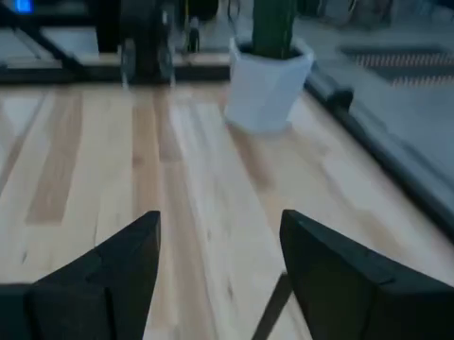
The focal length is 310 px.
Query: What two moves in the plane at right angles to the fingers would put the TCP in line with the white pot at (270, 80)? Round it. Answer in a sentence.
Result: To face the white pot at (270, 80) head-on, the hand should translate 11 cm right and 2 cm up.
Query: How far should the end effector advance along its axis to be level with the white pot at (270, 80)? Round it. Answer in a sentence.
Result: The forward offset of the white pot at (270, 80) from the gripper's fingertips along the tool axis is 42 cm.
